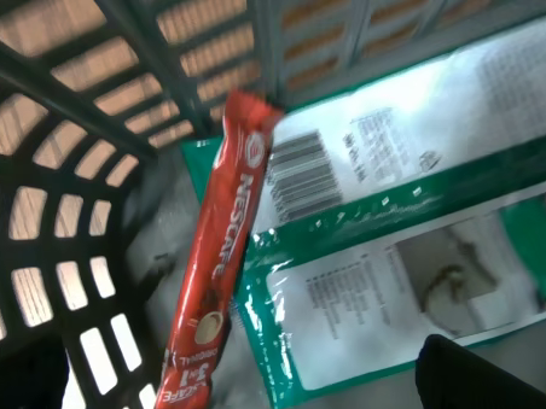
how far is the barcode at (301,176) off the gripper centerline, left or right? 31 millimetres to the right
Does reaching the package at (437,228) mean moving the hand left or right? right
In the end effector frame, what up/down move lines me up with the barcode at (301,176)? 6 millimetres up
Tell me whether the jaws would still fall short of the package at (437,228) once pushed 200 millimetres along their axis. (Y/N) N
How far forward is the barcode at (301,176), measured from the fingertips along where the gripper points? 110 millimetres
